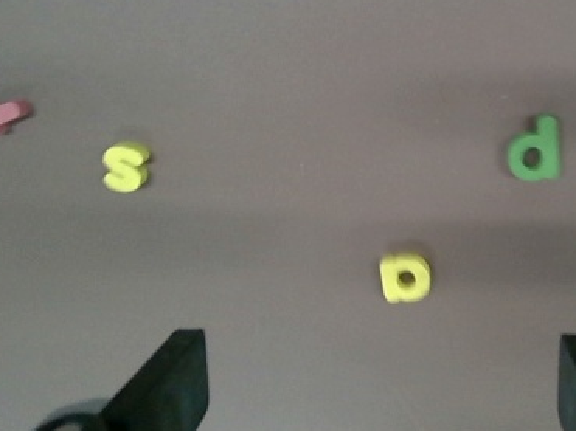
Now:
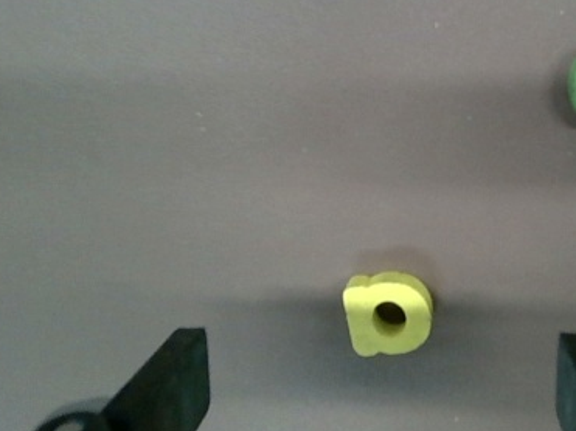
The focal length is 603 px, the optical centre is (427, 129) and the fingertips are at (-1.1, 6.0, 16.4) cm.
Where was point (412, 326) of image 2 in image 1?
[419, 284]
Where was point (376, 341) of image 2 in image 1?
[398, 293]
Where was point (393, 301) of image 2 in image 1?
[408, 270]
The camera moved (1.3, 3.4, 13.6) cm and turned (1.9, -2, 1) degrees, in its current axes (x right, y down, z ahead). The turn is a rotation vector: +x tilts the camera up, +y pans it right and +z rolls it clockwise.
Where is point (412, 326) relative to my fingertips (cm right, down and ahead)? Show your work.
In image 1: (419, 284)
Lens distortion: small, but the parallax is too slight for a reliable depth
Depth ≈ 17.8 cm
Right of the camera = (x - centre x) * depth / focal length = (412 - 427) * 17.8 / 603 = -0.4 cm
Down from the camera = (y - centre y) * depth / focal length = (326 - 129) * 17.8 / 603 = 5.8 cm
From the fingertips = (right, down, depth) - fingertips = (-0.4, 5.8, 17.8) - (-1.1, 6.0, 16.4) = (0.7, -0.2, 1.4) cm
Between the fingers? maybe
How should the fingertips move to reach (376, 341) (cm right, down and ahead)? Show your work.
In image 1: (398, 293)
Lens distortion: small
With the camera's turn undone = (398, 293) rotated by (-1.9, 2, -1) degrees = (422, 315)
Shift in x = 422 - 376 = 46 px
Pixels from centre = 422 - 427 = -5 px
Depth = (focal length * move right - pixels from centre * move ahead) / shift = (603 * 1.3 - (-5) * 13.6) / 46 = (783.9 - (-68)) / 46 = 851.9 / 46 = 18.5 cm
Right of the camera = (x - centre x) * depth / focal length = (376 - 427) * 18.5 / 603 = -1.6 cm
Down from the camera = (y - centre y) * depth / focal length = (341 - 129) * 18.5 / 603 = 6.5 cm
From the fingertips = (right, down, depth) - fingertips = (-1.6, 6.5, 18.5) - (-1.1, 6.0, 16.4) = (-0.5, 0.5, 2.1) cm
Between the fingers? no
